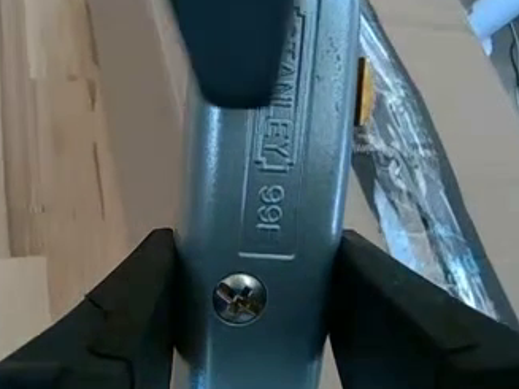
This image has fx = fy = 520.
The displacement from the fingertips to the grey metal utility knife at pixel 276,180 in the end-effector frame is 0.1 inches right, 0.9 inches up and 0.5 inches back.
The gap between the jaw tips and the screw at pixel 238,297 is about 0.7 inches.
